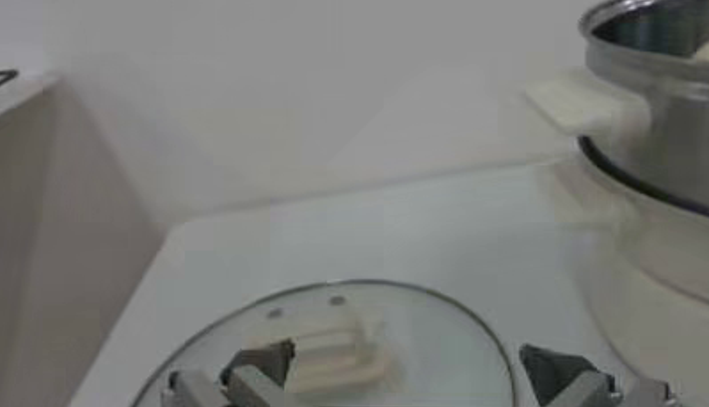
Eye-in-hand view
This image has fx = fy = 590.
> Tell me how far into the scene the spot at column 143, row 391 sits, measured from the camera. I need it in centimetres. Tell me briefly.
Approximately 45.7 cm.
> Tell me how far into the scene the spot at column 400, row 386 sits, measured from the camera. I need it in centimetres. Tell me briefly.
Approximately 41.0 cm.
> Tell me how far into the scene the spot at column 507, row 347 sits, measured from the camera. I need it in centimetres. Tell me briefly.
Approximately 42.7 cm.
